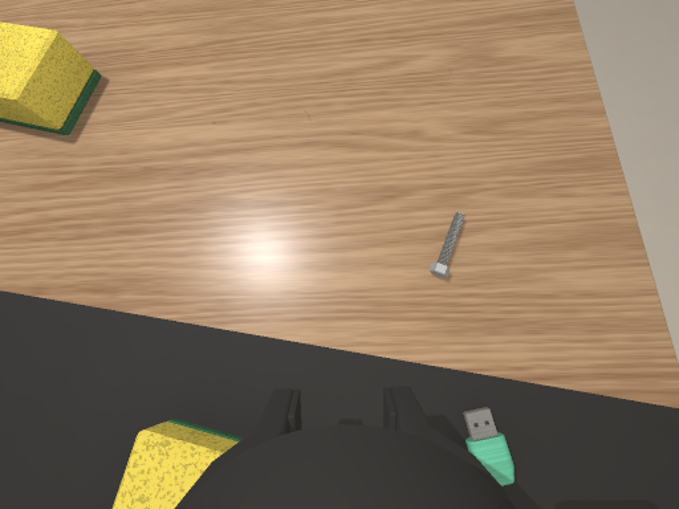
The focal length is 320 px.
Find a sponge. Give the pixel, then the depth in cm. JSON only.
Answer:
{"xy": [43, 80], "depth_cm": 21.0}

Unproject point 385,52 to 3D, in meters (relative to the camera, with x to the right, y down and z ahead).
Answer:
(0.033, -0.144, 0.228)

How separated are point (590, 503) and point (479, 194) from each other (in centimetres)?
16.1

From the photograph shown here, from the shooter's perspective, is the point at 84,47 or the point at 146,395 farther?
the point at 84,47

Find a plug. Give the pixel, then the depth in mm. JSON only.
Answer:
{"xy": [490, 446], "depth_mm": 150}

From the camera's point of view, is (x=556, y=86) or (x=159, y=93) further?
(x=159, y=93)

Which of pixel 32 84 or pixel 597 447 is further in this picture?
pixel 32 84

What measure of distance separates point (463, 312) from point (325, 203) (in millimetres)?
103

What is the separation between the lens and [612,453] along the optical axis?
0.497 ft

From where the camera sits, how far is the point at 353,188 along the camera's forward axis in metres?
0.202

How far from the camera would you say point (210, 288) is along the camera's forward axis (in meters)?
0.193

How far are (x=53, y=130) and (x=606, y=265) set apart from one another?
369mm

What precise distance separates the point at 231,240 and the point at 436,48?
19.4 cm

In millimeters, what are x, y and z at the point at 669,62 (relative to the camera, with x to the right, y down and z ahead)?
(1128, -656, 1097)

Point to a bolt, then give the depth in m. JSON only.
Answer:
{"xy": [447, 247], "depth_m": 0.178}

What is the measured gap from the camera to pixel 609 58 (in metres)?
1.123

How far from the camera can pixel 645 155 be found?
1017mm

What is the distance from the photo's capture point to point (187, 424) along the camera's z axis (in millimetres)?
168

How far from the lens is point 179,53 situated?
0.808 feet

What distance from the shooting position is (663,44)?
111.9 cm
